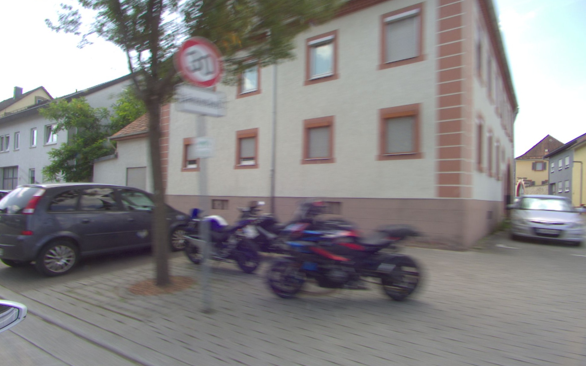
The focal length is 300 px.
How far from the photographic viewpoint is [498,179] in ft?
39.7

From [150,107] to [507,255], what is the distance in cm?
832

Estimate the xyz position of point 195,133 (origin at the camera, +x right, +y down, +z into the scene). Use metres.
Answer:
(-4.30, -2.10, 13.29)

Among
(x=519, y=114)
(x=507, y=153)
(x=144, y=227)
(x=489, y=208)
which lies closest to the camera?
(x=144, y=227)

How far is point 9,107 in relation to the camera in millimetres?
32145

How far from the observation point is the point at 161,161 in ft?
15.9

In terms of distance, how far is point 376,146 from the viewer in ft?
29.0

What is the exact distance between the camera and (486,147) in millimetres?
10021

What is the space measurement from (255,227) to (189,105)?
2.53 meters

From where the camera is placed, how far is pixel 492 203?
1108 cm

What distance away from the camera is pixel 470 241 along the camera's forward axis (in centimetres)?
781

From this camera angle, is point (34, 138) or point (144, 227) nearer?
point (144, 227)

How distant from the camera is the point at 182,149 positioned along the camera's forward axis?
13.7 metres

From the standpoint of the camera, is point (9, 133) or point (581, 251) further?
point (9, 133)

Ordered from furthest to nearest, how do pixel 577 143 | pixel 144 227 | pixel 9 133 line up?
pixel 577 143 → pixel 9 133 → pixel 144 227

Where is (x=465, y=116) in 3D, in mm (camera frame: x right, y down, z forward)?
(4338, -1606, 7630)

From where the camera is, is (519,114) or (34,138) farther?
(34,138)

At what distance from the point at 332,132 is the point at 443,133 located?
3199 millimetres

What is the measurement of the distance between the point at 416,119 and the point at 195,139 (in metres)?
9.13

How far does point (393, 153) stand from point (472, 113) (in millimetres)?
2265

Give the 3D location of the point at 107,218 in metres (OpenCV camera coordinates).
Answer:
(-3.70, 0.69, 6.01)

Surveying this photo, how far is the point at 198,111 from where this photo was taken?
370 cm

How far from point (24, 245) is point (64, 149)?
15.1 metres
